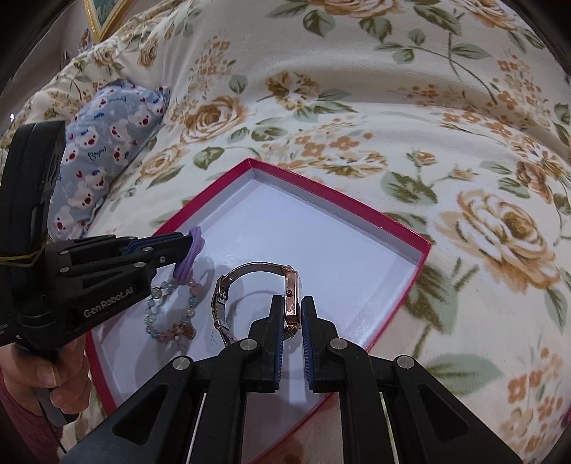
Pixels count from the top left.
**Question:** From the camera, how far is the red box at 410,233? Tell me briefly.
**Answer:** The depth is 14.0 centimeters.

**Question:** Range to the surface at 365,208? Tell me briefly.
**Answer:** The camera is 16.2 centimeters from the surface at 365,208.

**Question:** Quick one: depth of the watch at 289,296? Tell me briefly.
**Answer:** Looks like 12.4 centimeters.

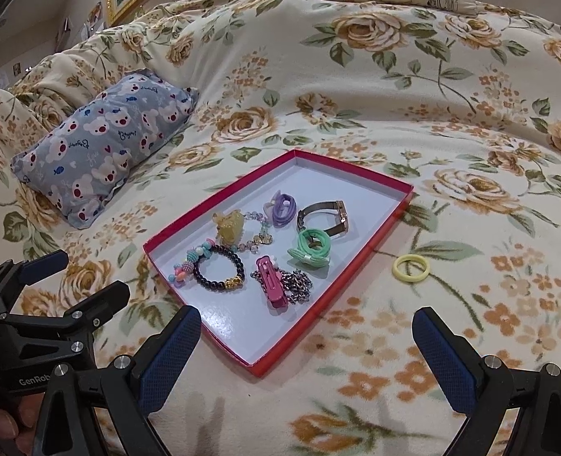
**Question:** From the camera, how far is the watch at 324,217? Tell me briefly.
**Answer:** The depth is 29.9 centimeters.

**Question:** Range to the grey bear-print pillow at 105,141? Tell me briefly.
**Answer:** The camera is 48.7 centimeters from the grey bear-print pillow at 105,141.

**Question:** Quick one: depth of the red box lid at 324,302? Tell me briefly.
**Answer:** Looks like 19.9 centimeters.

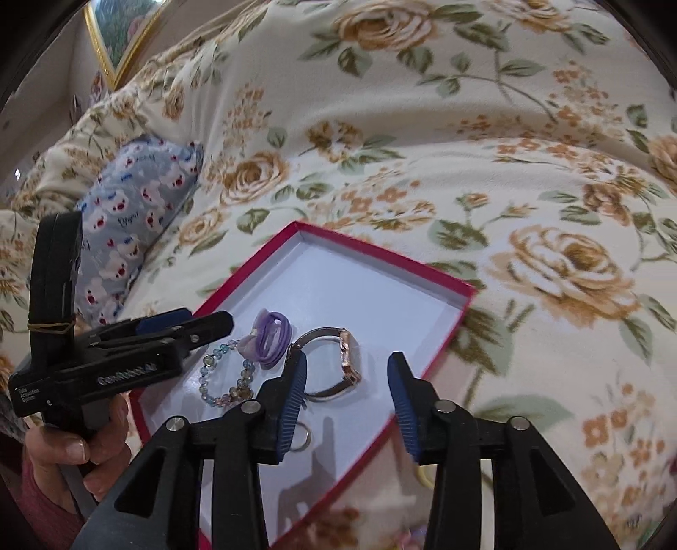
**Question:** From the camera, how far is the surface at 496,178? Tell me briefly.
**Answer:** The depth is 25.3 centimeters.

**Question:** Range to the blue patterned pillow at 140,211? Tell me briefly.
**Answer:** The camera is 44.3 centimeters from the blue patterned pillow at 140,211.

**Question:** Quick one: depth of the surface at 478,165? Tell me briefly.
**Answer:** Looks like 27.7 centimeters.

